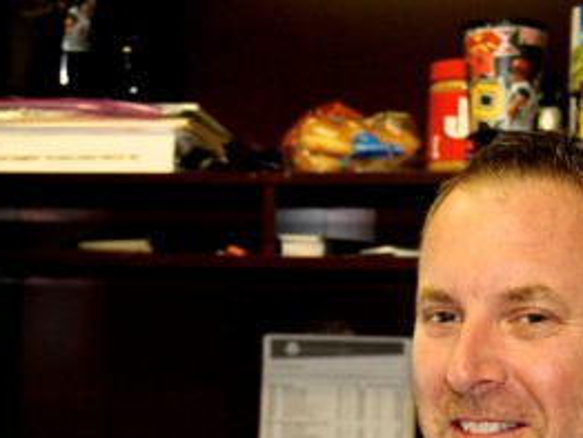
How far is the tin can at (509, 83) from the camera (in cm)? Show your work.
Opposite edges: (505, 19), (505, 131)
Actual size: about 16.5 cm
Size in the image = 131 - 19 = 112 px
Focal length: about 1470 px
Depth = focal length * actual size / size in the image = 1470 * 16.5 / 112 = 216.6 cm
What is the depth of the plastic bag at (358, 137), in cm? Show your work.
Opposite edges: (281, 142), (420, 142)
Actual size: about 21.8 cm
Size in the image = 420 - 281 = 139 px
Depth = focal length * actual size / size in the image = 1470 * 21.8 / 139 = 230.5 cm
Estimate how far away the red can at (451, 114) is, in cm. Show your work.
Opposite edges: (448, 58), (448, 170)
Actual size: about 17.1 cm
Size in the image = 170 - 58 = 112 px
Depth = focal length * actual size / size in the image = 1470 * 17.1 / 112 = 224.4 cm
